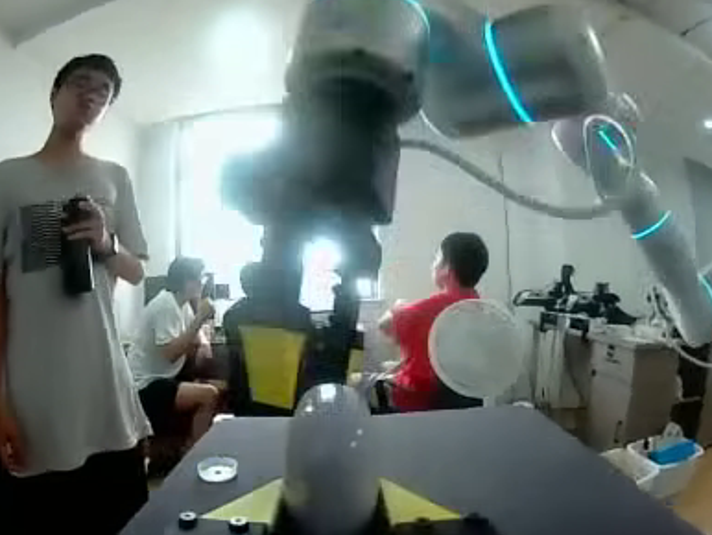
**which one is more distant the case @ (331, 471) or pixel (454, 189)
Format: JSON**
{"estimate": "pixel (454, 189)"}

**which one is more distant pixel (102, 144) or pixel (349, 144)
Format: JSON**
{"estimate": "pixel (102, 144)"}

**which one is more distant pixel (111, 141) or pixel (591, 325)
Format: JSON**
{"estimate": "pixel (111, 141)"}

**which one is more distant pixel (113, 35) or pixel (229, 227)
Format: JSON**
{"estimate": "pixel (229, 227)"}

